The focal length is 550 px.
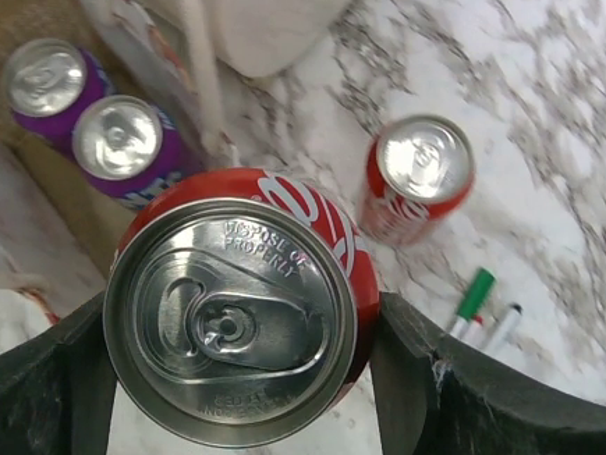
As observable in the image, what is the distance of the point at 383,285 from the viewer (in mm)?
418

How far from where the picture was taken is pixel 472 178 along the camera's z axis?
31.9 centimetres

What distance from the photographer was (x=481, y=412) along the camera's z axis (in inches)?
2.96

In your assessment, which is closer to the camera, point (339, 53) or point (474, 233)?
point (474, 233)

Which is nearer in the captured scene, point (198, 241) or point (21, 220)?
point (198, 241)

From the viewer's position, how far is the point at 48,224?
0.39 meters

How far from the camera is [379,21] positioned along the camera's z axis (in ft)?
1.53

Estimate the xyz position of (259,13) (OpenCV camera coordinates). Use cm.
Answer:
(-2.7, -13.2, 33.7)

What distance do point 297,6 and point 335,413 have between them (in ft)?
0.95

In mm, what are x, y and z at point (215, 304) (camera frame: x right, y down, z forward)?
(-19, 16, 114)

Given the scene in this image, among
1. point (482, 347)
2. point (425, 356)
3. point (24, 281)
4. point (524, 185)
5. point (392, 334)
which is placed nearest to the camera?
point (425, 356)

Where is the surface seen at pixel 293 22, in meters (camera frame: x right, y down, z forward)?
(-0.007, -0.143, 0.386)

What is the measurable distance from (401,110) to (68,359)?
38.9 cm

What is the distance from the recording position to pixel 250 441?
0.12 metres

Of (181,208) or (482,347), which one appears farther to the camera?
(482,347)

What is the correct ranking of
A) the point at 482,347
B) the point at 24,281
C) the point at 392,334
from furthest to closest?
the point at 482,347
the point at 24,281
the point at 392,334

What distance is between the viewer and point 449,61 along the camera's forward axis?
1.498 feet

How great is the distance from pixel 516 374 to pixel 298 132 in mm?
371

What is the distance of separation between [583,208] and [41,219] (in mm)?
406

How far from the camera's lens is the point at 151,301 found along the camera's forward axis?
11.4cm

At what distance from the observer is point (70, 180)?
1.426 feet

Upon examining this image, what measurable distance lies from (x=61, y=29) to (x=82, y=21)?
1.6 centimetres

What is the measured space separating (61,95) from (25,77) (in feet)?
0.09
